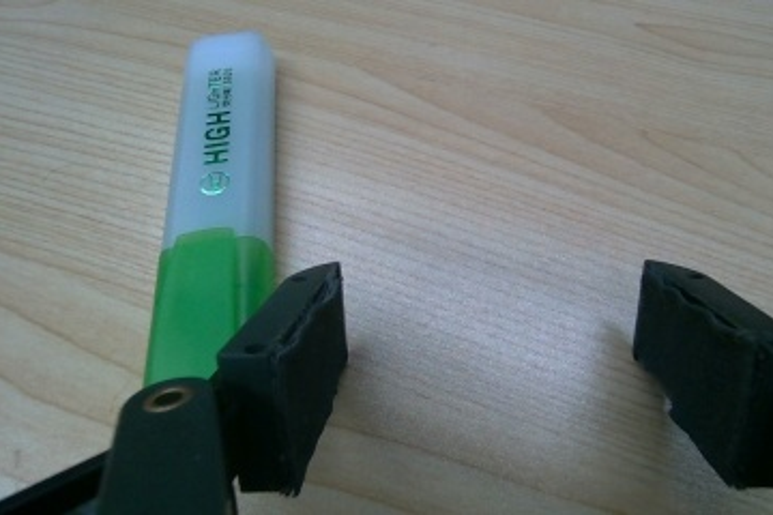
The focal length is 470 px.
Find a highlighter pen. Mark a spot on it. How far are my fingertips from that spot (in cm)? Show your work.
Where the fingertips would meet: at (487, 284), depth ≈ 11.2 cm
Highlighter pen: at (215, 269), depth ≈ 10.3 cm
Forward = object depth - fingertip depth = 10.3 - 11.2 = -0.9 cm
Right of the fingertips ≈ -6.1 cm
Down from the fingertips ≈ -0.4 cm
Distance = √(forward² + right² + down²) = √((-0.9)² + (-6.1)² + (-0.4)²) = 6.2 cm
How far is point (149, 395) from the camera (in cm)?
6.0
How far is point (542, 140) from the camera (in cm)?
14.2
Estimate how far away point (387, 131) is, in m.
0.144
